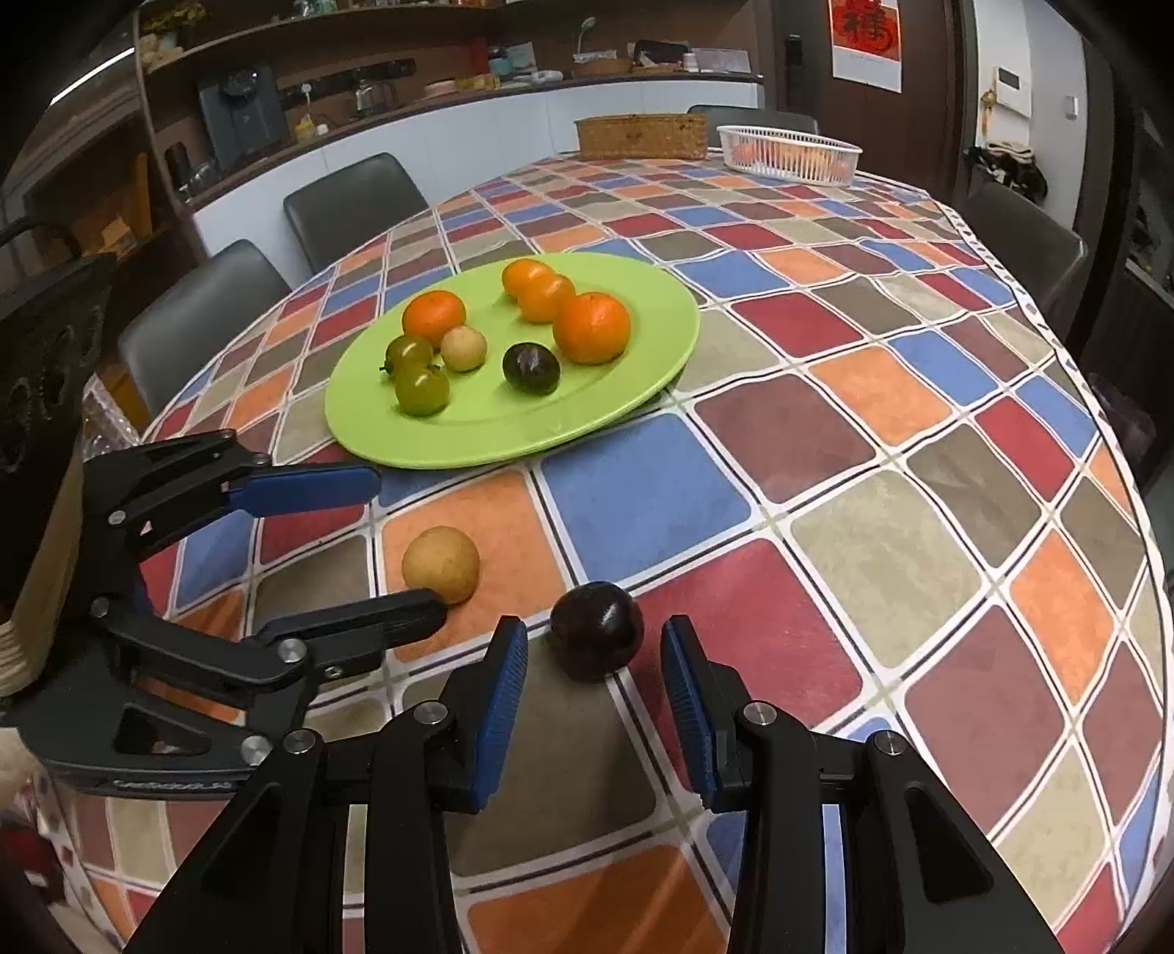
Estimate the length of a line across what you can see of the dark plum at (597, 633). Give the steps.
Actual size ≈ 2.7 cm
Edges: (574, 588), (617, 670)
Apparent size = √((617 - 574)² + (670 - 588)²) = 93 px
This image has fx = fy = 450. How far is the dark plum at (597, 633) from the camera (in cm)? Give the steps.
Depth = focal length × actual size / apparent size = 450 × 2.7 / 93 = 13.1 cm
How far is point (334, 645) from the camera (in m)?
0.096
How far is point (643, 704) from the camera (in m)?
0.126
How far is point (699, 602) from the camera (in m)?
0.145
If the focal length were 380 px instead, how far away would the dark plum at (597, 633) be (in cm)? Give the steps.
Depth = focal length × actual size / apparent size = 380 × 2.7 / 93 = 11.0 cm
